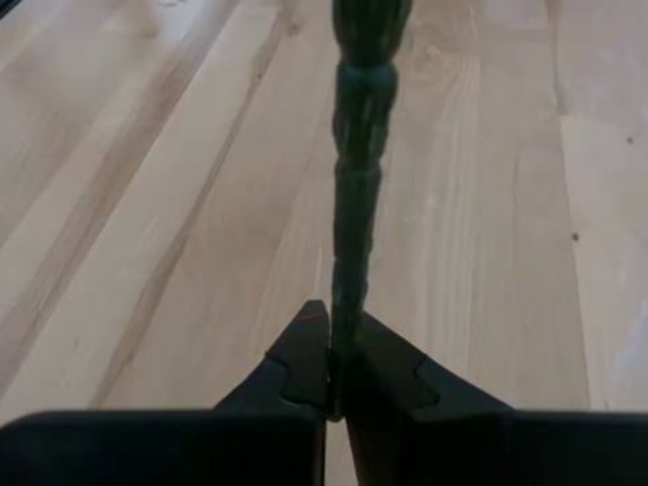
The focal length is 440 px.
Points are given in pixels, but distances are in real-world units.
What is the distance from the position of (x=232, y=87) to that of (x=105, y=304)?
166 millimetres

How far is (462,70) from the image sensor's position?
30.0 cm

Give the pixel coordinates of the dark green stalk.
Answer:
(355,161)

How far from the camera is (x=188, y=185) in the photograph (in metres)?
0.237

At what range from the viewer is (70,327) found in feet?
0.618

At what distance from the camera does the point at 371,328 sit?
0.292 feet

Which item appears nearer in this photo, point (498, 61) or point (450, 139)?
point (450, 139)

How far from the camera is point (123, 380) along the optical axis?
176 mm

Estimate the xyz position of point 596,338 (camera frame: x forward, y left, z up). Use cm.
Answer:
(19.5, -11.7, -4.1)

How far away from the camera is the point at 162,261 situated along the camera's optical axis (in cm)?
21.0

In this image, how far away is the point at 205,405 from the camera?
0.566 ft

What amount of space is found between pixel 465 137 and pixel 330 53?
0.116 meters

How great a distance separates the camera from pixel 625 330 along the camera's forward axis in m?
0.198

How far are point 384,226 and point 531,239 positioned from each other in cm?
7.2

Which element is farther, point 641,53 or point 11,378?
point 641,53

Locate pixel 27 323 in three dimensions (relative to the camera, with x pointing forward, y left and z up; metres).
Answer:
(0.189, 0.137, -0.037)

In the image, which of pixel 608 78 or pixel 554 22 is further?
pixel 554 22

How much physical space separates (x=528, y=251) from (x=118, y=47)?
0.307m
